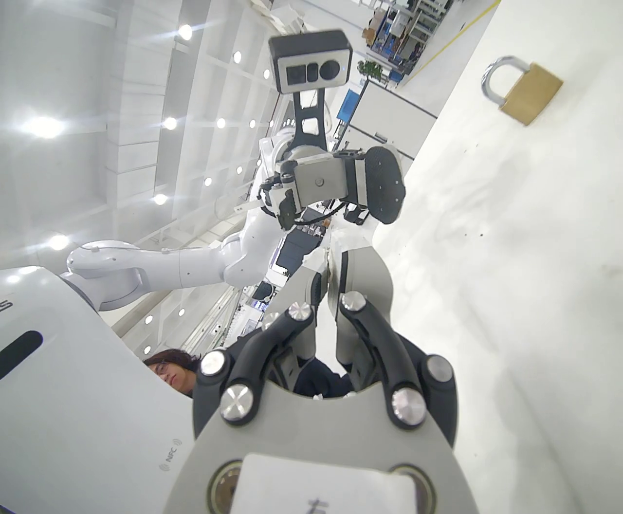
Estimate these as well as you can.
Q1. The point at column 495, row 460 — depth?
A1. about 117 mm

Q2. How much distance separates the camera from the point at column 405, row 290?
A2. about 307 mm

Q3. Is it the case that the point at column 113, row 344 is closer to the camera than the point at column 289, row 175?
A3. no

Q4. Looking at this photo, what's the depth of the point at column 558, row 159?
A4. about 161 mm

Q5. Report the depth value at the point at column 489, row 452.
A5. about 123 mm

